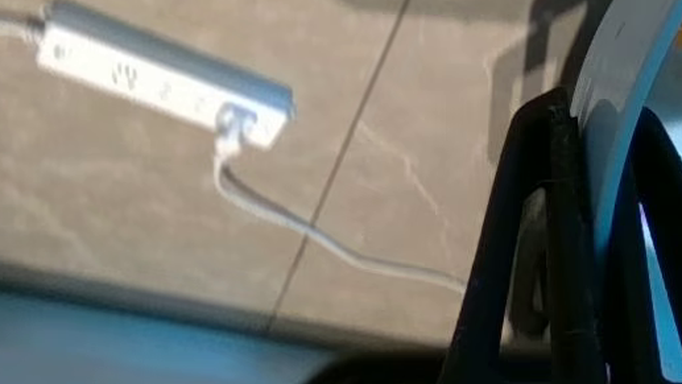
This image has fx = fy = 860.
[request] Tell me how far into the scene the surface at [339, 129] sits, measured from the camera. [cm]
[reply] around 88.6 cm
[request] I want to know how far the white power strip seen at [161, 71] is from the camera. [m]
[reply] around 0.823 m
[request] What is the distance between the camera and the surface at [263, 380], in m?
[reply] around 1.190 m
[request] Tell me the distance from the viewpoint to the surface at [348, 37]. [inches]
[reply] around 31.1 in
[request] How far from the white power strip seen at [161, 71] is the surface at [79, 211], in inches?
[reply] around 11.3 in
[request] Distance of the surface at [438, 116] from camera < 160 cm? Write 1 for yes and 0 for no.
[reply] 1
